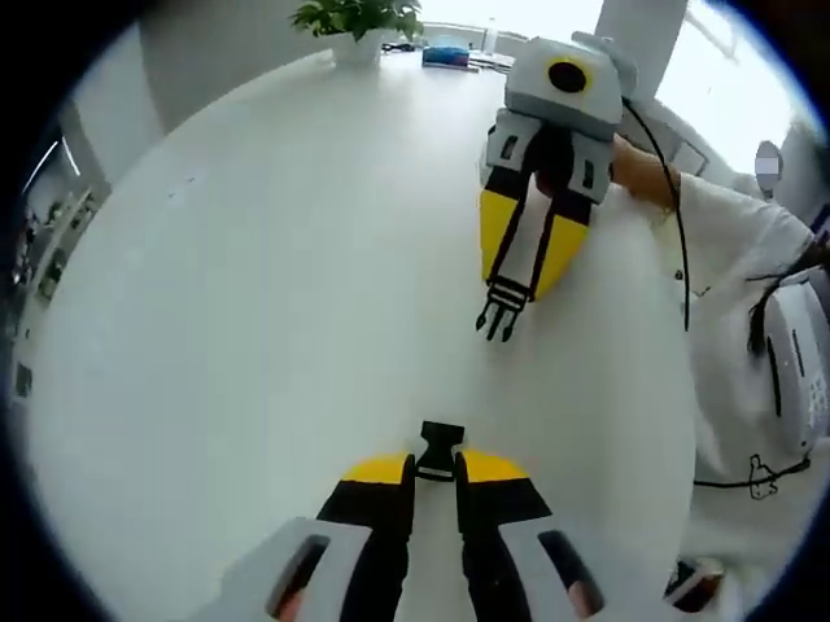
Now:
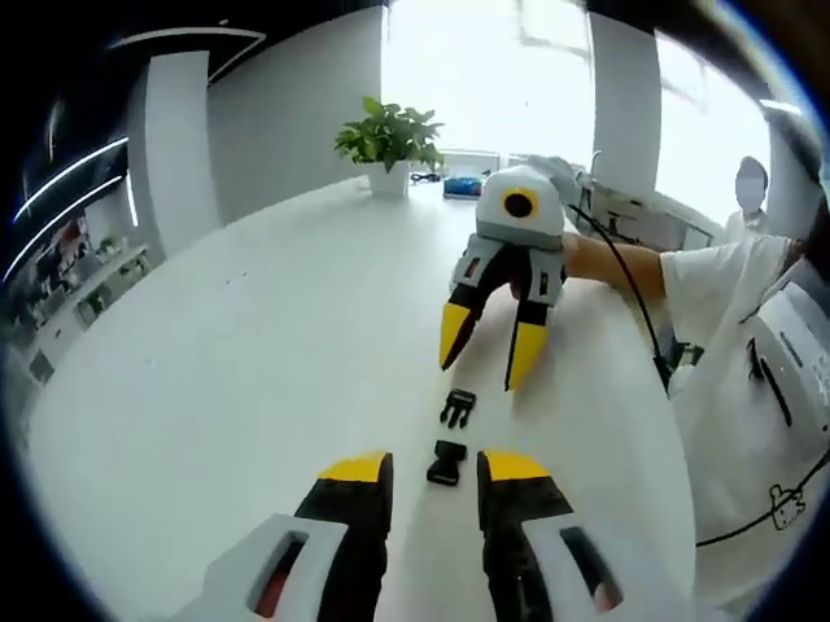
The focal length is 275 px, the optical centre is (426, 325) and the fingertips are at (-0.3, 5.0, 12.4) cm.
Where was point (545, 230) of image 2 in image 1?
[598, 113]
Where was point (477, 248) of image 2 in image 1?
[511, 124]
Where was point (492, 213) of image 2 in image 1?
[531, 83]
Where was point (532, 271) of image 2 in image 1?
[574, 158]
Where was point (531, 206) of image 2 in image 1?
[584, 81]
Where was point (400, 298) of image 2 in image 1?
[384, 187]
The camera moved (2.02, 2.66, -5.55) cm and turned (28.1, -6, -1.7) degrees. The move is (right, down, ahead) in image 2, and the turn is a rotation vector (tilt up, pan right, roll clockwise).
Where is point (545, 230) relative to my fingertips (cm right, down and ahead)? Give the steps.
Match in image 1: (598, 113)
Lens distortion: too large to triangulate
Estimated depth ≈ 19.9 cm
Right of the camera ≈ 9.6 cm
Down from the camera ≈ -7.8 cm
Offset = (right, down, depth) − fingertips = (9.6, -7.8, 19.9) − (-0.3, 5.0, 12.4) = (9.9, -12.8, 7.5) cm
Between the fingers? no
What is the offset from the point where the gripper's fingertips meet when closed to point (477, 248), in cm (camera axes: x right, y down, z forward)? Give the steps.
Match in image 1: (511, 124)
Lens distortion: too large to triangulate
Estimated depth ≈ 23.0 cm
Right of the camera ≈ 4.4 cm
Down from the camera ≈ -6.8 cm
Offset = (right, down, depth) − fingertips = (4.4, -6.8, 23.0) − (-0.3, 5.0, 12.4) = (4.7, -11.8, 10.6) cm
Between the fingers? no
